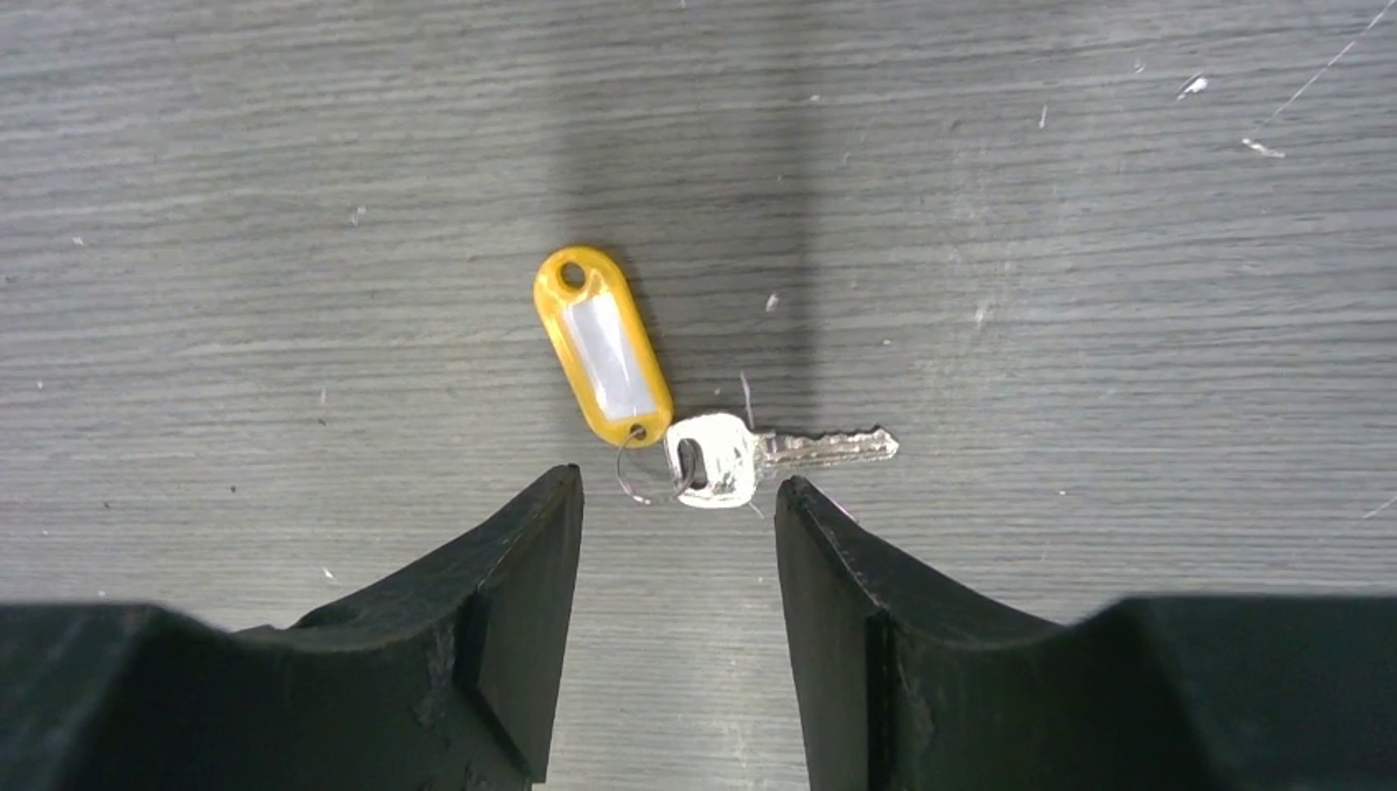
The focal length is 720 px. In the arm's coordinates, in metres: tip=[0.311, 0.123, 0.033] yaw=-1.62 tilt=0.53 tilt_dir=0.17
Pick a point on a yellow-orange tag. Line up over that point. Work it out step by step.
Yellow-orange tag: pixel (584, 304)
Spot straight below the gripper: (688, 448)
Gap right in the image ~ -0.023 m
Gap up in the image ~ 0.035 m
Image right, in the arm's axes = (cos(yaw), sin(yaw)) = (cos(-1.62), sin(-1.62)) = (-0.049, -0.999)
Image up, in the arm's axes = (-sin(yaw), cos(yaw)) = (0.999, -0.049)
Move = gap right * image right + gap up * image up = -0.023 * (-0.049, -0.999) + 0.035 * (0.999, -0.049) = (0.036, 0.021) m
Goal = tip + move = (0.311, 0.123) + (0.036, 0.021) = (0.347, 0.144) m
Length of the move = sqrt(0.036**2 + 0.021**2) = 0.042 m
Lined up to begin with (within 0.02 m)? 0.042 >= 0.02, so no
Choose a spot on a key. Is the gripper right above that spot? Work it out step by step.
Key: pixel (748, 457)
Spot straight below the gripper: (688, 448)
Gap right in the image ~ 0.014 m
Gap up in the image ~ -0.001 m
Image right, in the arm's axes = (cos(yaw), sin(yaw)) = (cos(-1.62), sin(-1.62)) = (-0.049, -0.999)
Image up, in the arm's axes = (-sin(yaw), cos(yaw)) = (0.999, -0.049)
Move = gap right * image right + gap up * image up = 0.014 * (-0.049, -0.999) + (-0.001) * (0.999, -0.049) = (-0.002, -0.014) m
Goal = tip + move = (0.311, 0.123) + (-0.002, -0.014) = (0.309, 0.109) m
Length of the move = sqrt((-0.002)**2 + (-0.014)**2) = 0.014 m
Lined up (within 0.02 m)? 0.014 < 0.02, so yes
